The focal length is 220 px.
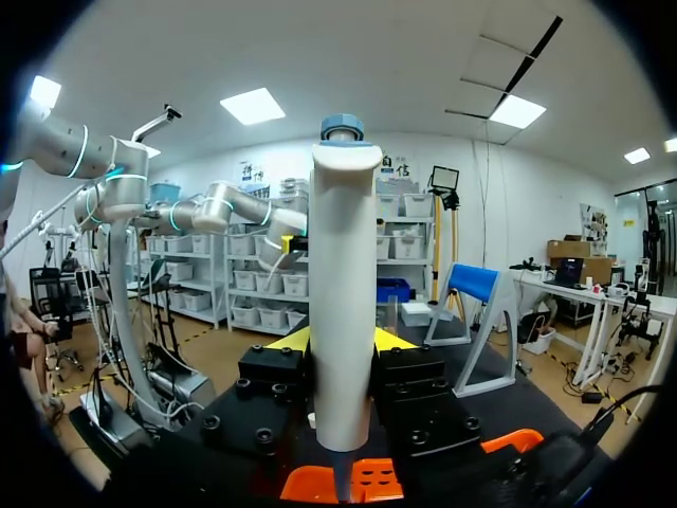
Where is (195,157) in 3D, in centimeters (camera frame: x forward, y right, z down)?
(313.8, -265.9, -161.4)

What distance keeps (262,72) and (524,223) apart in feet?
12.057

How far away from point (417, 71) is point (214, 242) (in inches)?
115.49

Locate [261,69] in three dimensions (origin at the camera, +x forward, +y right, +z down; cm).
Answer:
(144.6, -73.6, -160.9)

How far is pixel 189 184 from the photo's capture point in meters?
3.150

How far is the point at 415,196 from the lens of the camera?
2108mm

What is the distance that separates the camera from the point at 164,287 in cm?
130.2

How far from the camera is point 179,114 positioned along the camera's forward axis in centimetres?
58.7

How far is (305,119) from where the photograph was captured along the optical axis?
243.0 centimetres

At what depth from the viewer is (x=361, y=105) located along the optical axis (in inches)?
83.89

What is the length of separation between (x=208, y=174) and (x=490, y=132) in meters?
4.322

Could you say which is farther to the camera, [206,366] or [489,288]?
[206,366]

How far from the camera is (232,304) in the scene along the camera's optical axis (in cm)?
257.5

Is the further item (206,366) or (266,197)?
(266,197)

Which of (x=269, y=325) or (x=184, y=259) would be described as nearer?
(x=269, y=325)

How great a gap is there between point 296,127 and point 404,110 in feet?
4.613

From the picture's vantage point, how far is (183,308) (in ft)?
8.556
